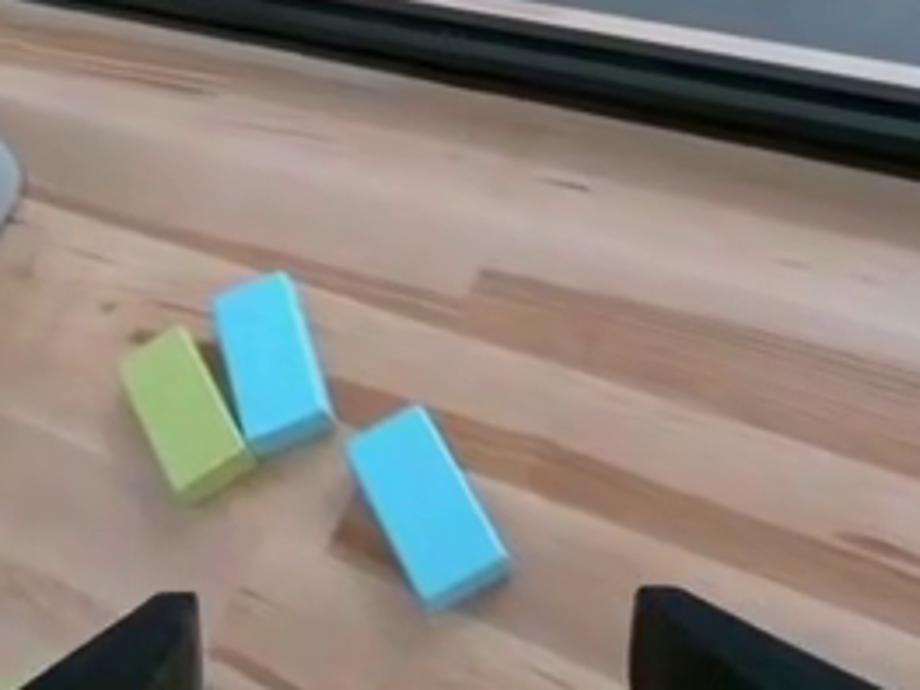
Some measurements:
Question: Width across the green block, please. Use m. Roughly is fine.
Answer: 0.03

